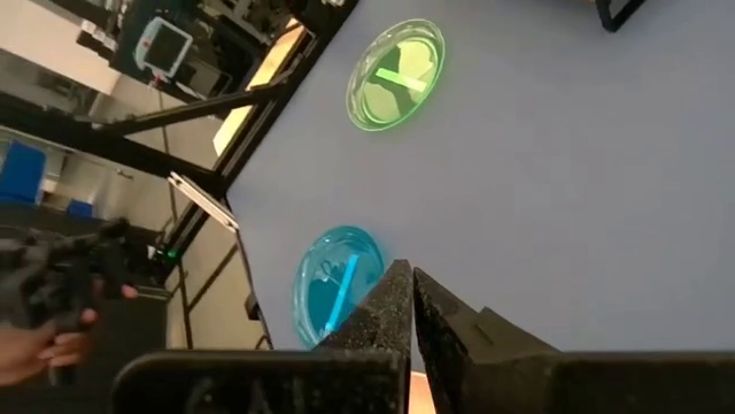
Operator: Distance from camera to the spot at (x=334, y=230): does it exceed 100cm?
A) Yes B) No
Robot: B) No
Operator: What's the z-distance of the spot at (x=106, y=175) from the camera?
A) 2232cm B) 1303cm C) 445cm D) 761cm
Robot: C) 445cm
Operator: Is the spot at (x=168, y=98) further back in the scene than the spot at (x=484, y=69)?
A) Yes B) No
Robot: A) Yes
Operator: I need to know which of the spot at (x=133, y=129) and the spot at (x=440, y=107) is farther from the camera.
A) the spot at (x=133, y=129) B) the spot at (x=440, y=107)
Robot: A) the spot at (x=133, y=129)
Operator: Give the depth of the spot at (x=265, y=260) relative to the camera.
A) 86cm B) 37cm C) 130cm D) 57cm
Robot: D) 57cm
Operator: If I drew a straight line from the spot at (x=168, y=98) to the spot at (x=484, y=69), how long would it be?
A) 405cm B) 579cm
Robot: A) 405cm
Operator: Give me the direct distance from the spot at (x=106, y=175) to the spot at (x=133, y=129).
A) 312cm B) 479cm
Robot: B) 479cm
